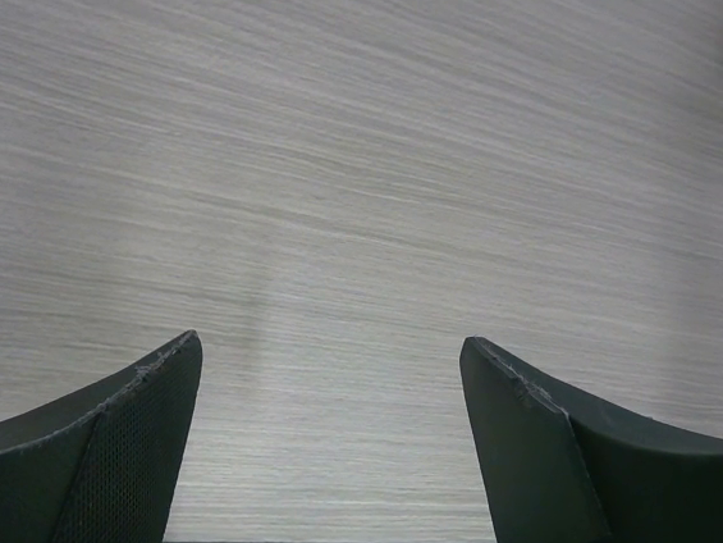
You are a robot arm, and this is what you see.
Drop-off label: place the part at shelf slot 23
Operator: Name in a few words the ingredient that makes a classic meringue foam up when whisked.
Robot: Egg whites.
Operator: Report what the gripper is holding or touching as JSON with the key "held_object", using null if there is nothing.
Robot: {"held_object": null}
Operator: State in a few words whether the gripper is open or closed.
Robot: It is open.
Operator: What's the camera's distance to the table at (346, 165)?
Robot: 15.2 in.
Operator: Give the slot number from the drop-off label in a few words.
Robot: Slot 23.
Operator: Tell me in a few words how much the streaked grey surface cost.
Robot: Can't tell from the photo.
